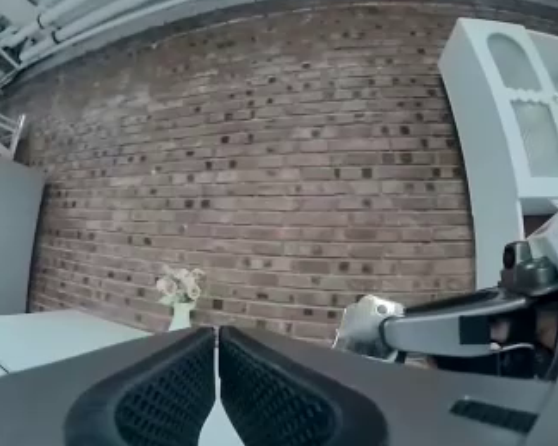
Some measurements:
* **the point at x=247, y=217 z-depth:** 1061 mm
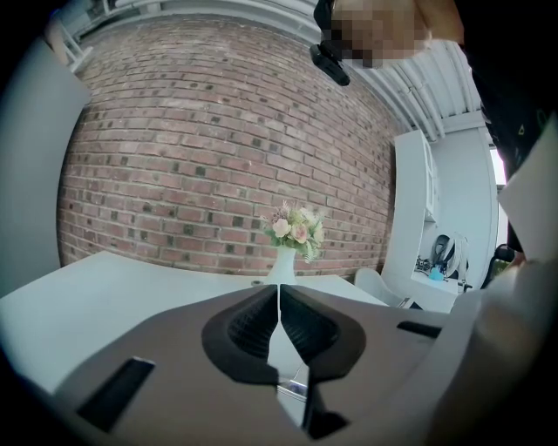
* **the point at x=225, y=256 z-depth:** 533 mm
